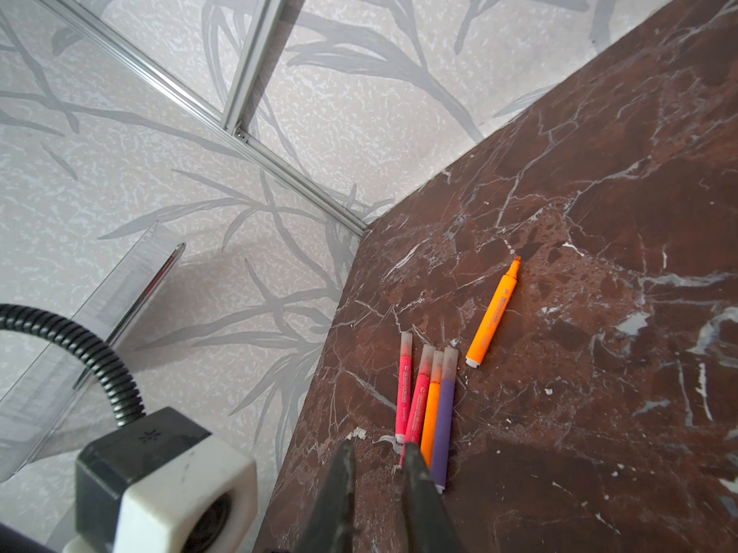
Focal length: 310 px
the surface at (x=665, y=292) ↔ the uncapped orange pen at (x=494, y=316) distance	13.4cm
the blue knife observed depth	not in view
